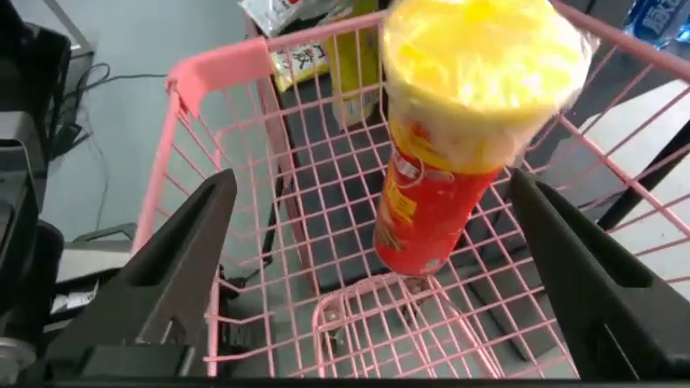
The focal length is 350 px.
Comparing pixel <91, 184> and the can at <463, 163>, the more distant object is pixel <91, 184>.
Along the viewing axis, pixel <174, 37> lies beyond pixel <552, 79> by one thousand five hundred ninety-nine millimetres.
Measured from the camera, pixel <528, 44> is one hundred twenty-one millimetres away.
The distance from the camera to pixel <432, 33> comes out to one hundred twenty-four millimetres.
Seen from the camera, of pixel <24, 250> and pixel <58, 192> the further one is pixel <58, 192>.
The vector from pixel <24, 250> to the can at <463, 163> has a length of five hundred five millimetres.
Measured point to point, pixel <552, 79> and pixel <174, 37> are one thousand nine hundred seventy-four millimetres apart.
